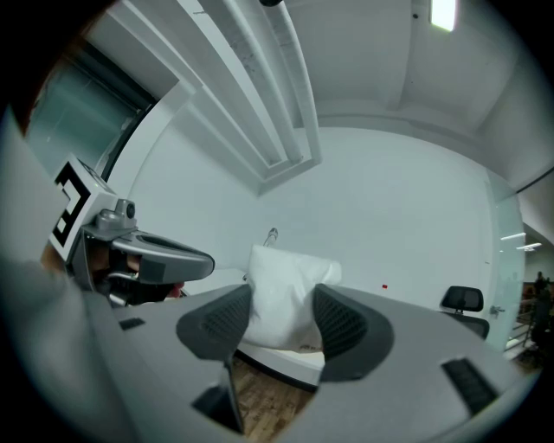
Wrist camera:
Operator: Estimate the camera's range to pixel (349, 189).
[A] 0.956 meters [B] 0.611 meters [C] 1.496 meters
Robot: A
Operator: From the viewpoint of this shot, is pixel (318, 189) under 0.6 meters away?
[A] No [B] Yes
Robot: A
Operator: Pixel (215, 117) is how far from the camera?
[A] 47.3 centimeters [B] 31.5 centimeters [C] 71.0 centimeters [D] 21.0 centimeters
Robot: C
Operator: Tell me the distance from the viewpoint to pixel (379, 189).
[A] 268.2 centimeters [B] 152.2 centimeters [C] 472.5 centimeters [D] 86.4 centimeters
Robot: D
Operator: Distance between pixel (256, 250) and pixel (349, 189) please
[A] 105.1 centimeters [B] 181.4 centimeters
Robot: A
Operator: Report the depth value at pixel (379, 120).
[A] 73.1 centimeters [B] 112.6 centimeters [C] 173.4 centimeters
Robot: B
